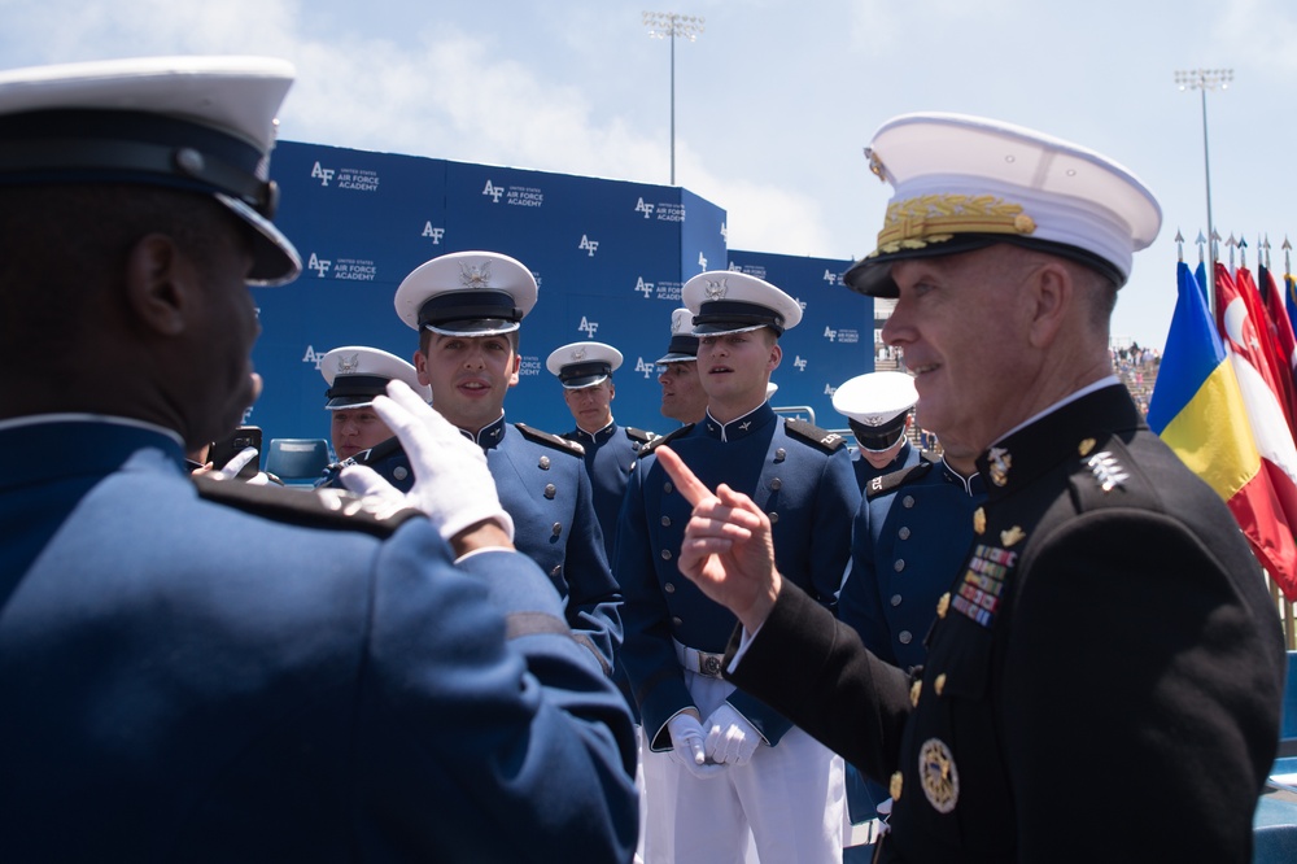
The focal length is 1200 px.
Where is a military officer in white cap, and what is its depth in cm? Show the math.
Pixel: (516, 454)
Edge pixels: (435, 260), (610, 672)
Size in pixels = √((610 − 435)² + (672 − 260)²) = 448 px
Actual size ≈ 86.9 cm
Depth = focal length × actual size / size in pixels = 1200 × 86.9 / 448 = 232.8 cm
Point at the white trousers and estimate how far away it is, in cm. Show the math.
Pixel: (745, 799)
Edge pixels: (649, 799), (843, 802)
Size in pixels = √((843 − 649)² + (802 − 799)²) = 194 px
Actual size ≈ 38.5 cm
Depth = focal length × actual size / size in pixels = 1200 × 38.5 / 194 = 238.1 cm
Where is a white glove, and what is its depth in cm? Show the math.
Pixel: (432, 467)
Edge pixels: (374, 400), (510, 539)
Size in pixels = √((510 − 374)² + (539 − 400)²) = 194 px
Actual size ≈ 18.7 cm
Depth = focal length × actual size / size in pixels = 1200 × 18.7 / 194 = 115.7 cm
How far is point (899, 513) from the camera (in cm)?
223.5
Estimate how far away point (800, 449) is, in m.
2.598
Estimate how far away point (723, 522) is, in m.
1.401
